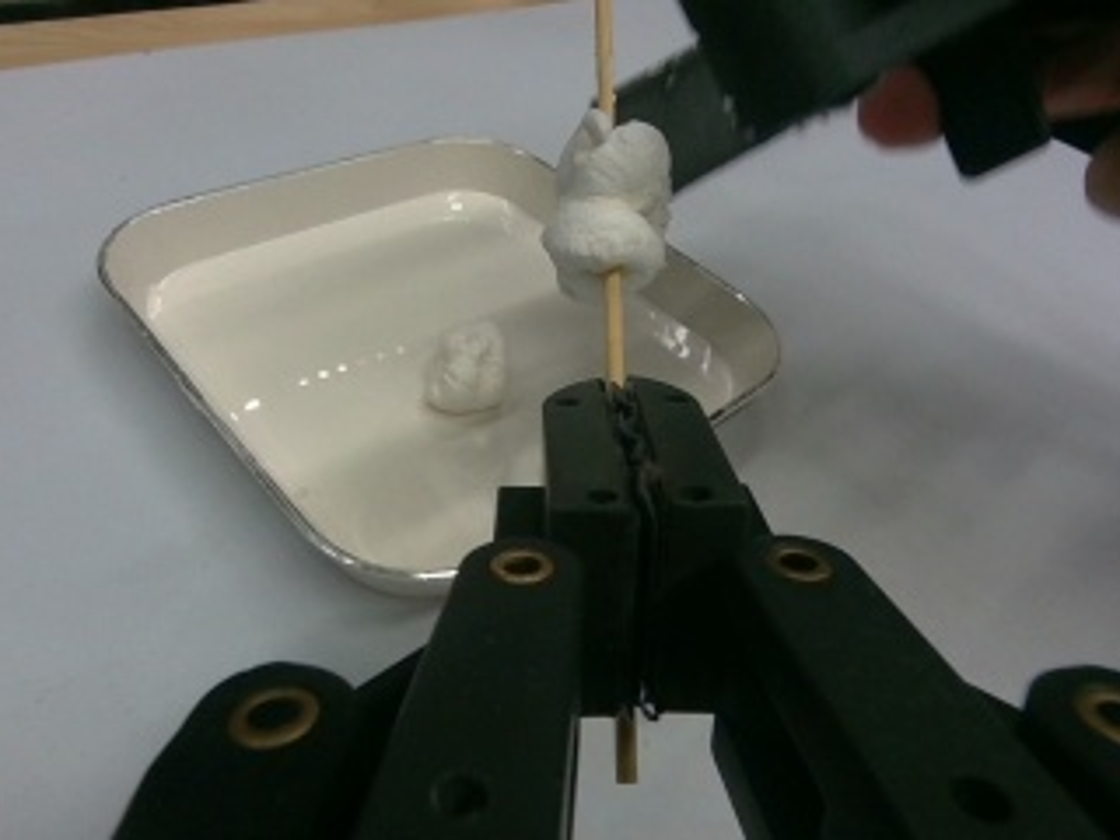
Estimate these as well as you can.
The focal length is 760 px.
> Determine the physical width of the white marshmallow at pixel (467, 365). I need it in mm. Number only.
20
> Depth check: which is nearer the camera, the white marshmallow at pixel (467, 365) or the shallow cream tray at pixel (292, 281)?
white marshmallow
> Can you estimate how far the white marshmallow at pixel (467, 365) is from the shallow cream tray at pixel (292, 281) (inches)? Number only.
2.8
